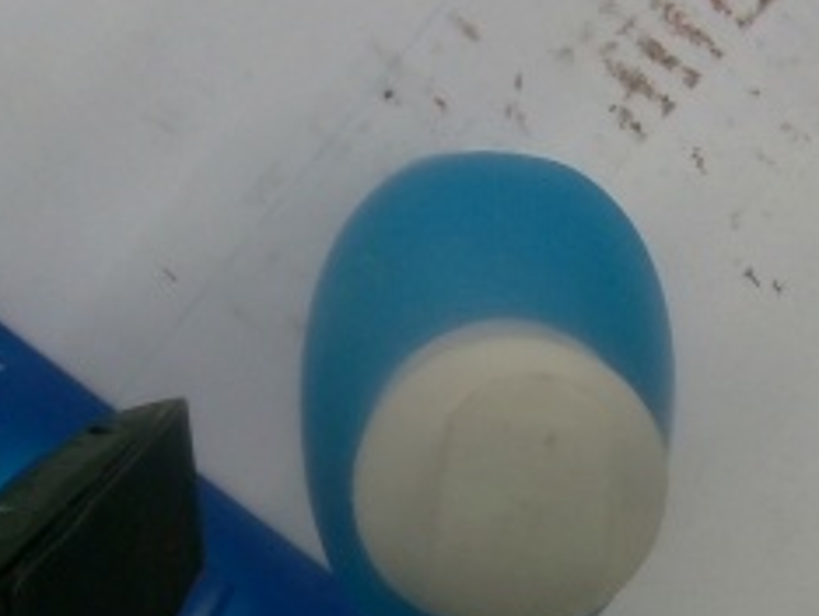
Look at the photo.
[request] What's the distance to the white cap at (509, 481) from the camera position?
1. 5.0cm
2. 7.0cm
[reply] 2. 7.0cm
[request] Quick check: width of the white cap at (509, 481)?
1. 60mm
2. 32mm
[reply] 2. 32mm
